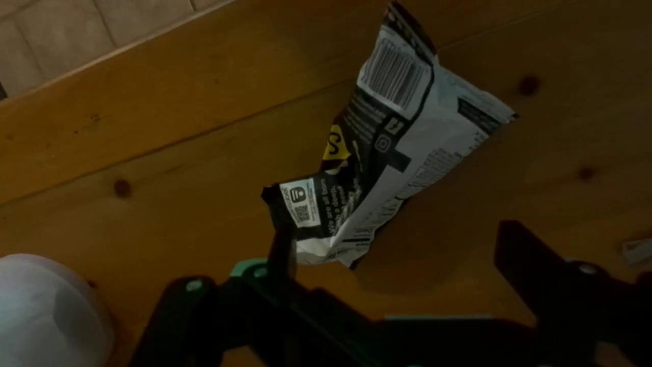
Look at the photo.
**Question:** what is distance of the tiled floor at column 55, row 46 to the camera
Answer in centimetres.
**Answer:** approximately 123.4 centimetres

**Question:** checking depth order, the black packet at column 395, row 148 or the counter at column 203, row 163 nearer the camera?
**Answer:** the black packet

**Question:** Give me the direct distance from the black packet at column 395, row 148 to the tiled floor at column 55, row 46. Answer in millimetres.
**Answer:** approximately 1455 millimetres

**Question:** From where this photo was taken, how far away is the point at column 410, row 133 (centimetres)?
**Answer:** approximately 21.0 centimetres

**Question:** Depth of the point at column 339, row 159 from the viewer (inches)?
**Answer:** approximately 10.4 inches

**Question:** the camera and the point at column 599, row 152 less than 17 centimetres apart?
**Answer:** no

